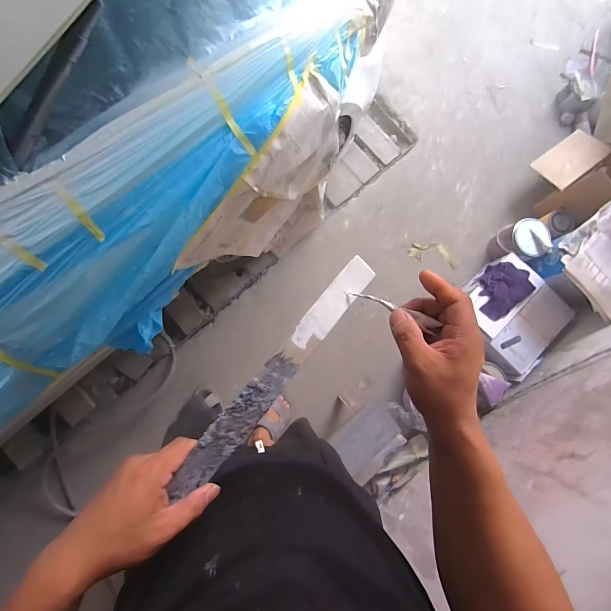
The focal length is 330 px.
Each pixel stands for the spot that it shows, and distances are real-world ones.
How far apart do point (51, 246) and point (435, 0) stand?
7.105 ft

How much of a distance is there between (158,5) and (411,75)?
4.790 feet

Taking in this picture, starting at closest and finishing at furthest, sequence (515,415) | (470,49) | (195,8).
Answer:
(195,8)
(515,415)
(470,49)

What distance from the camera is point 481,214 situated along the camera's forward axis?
1.565m

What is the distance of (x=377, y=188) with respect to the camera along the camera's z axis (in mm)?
1501

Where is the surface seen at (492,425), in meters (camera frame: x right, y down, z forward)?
(0.680, 0.439, 1.203)

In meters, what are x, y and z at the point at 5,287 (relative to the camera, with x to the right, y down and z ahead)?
(-0.462, -0.028, 0.495)

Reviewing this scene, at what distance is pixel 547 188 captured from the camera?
5.089 feet

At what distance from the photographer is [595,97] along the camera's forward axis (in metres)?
1.657

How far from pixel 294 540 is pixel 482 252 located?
154.7cm

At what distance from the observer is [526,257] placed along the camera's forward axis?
1389 millimetres

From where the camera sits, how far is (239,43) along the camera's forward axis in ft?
2.001

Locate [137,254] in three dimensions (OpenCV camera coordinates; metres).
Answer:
(-0.334, -0.099, 0.650)

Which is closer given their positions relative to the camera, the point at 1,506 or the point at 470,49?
the point at 1,506

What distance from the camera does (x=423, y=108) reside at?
1628mm

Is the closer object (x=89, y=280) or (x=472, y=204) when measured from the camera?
(x=89, y=280)

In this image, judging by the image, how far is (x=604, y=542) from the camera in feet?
2.164

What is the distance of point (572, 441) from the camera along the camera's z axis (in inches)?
35.29

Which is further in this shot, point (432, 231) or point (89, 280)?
point (432, 231)

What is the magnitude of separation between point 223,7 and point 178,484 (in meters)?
0.738

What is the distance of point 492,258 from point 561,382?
0.586 metres

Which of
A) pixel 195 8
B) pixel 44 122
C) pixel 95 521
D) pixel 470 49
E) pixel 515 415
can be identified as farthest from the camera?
pixel 470 49

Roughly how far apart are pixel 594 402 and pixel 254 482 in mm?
1127
